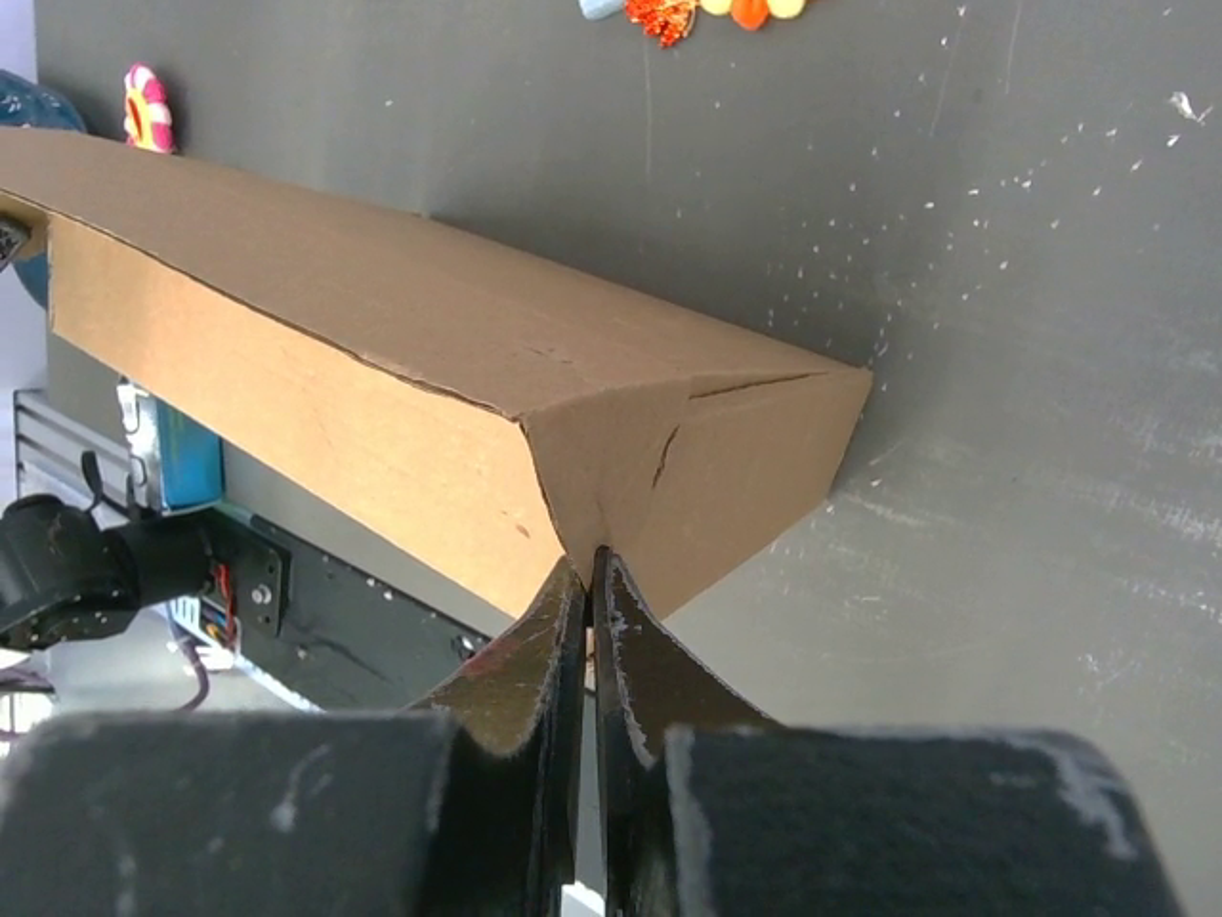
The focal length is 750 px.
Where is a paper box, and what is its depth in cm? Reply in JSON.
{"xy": [503, 409], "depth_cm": 13.8}
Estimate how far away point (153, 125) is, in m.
0.497
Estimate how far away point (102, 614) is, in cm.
47.4
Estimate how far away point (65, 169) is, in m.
0.256
